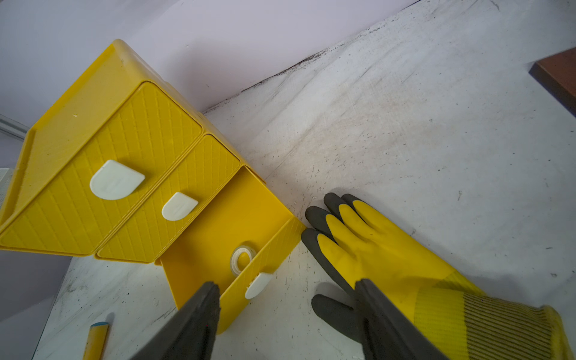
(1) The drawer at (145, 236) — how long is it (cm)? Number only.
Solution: 18.4
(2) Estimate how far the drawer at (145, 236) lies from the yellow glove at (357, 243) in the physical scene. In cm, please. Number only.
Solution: 26.2
